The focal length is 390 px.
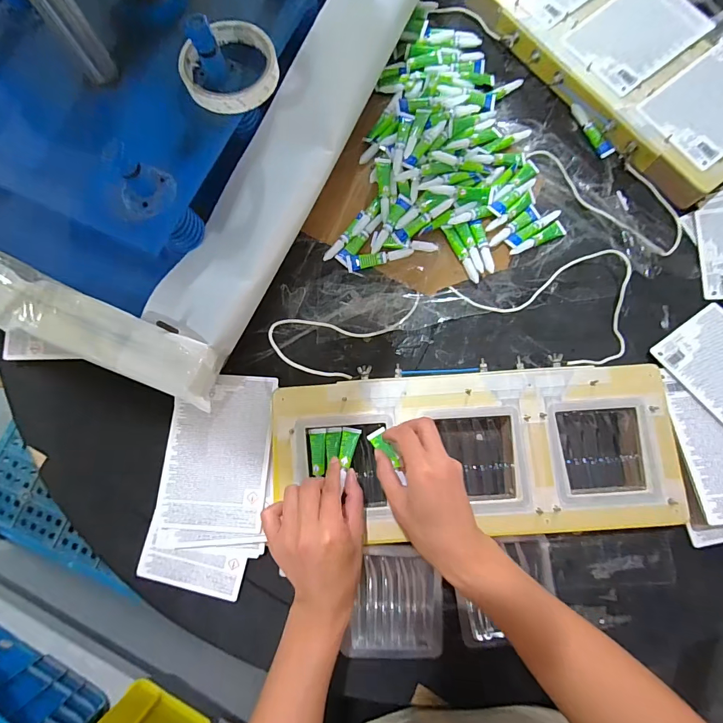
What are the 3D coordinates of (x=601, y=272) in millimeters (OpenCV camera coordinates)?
(302, -112, 491)

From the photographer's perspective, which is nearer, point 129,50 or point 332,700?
point 129,50

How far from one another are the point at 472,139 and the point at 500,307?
224 mm

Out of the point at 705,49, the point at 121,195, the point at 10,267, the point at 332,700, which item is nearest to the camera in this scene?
the point at 121,195

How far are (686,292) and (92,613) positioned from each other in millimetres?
1035

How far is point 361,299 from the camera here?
48.7cm

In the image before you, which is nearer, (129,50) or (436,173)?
(129,50)

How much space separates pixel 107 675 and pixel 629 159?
41.10 inches

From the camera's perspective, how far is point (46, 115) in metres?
0.377

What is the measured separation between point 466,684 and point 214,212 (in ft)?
1.881

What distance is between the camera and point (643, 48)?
497 mm

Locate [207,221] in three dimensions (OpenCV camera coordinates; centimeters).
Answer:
(-16.4, -14.9, 41.6)

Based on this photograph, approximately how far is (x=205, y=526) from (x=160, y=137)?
1.284 ft

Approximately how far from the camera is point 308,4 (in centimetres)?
40.4

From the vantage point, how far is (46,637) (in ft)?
2.006

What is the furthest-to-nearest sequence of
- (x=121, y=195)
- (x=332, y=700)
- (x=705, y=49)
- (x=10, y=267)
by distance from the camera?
(x=705, y=49) → (x=332, y=700) → (x=10, y=267) → (x=121, y=195)

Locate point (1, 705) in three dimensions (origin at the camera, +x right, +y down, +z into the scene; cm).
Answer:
(-45.5, 43.5, 49.5)

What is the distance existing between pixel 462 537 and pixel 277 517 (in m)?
0.164

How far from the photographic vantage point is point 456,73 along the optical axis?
53.1cm

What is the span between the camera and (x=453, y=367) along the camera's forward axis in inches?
18.57

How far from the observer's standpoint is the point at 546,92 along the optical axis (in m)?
0.544

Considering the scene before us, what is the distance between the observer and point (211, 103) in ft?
1.193
